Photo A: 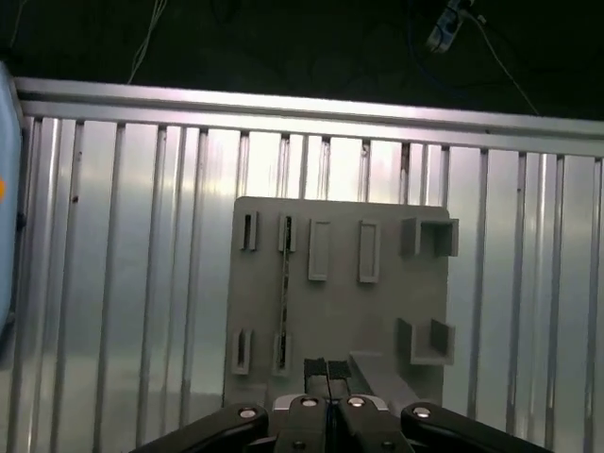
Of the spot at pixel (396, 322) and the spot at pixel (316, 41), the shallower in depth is the spot at pixel (396, 322).
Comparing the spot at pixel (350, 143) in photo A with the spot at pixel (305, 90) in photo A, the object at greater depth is the spot at pixel (305, 90) in photo A.
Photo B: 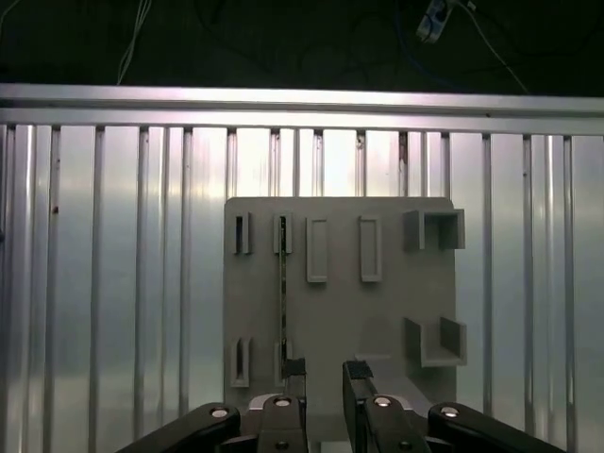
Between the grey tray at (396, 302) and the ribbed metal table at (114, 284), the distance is 253 mm.
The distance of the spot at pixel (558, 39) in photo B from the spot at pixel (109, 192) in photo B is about 1481 mm.
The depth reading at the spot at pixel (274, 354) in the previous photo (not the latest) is 338 mm.
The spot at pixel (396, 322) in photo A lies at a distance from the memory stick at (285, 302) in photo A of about 107 mm.
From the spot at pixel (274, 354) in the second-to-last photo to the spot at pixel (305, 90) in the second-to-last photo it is 1019 mm.
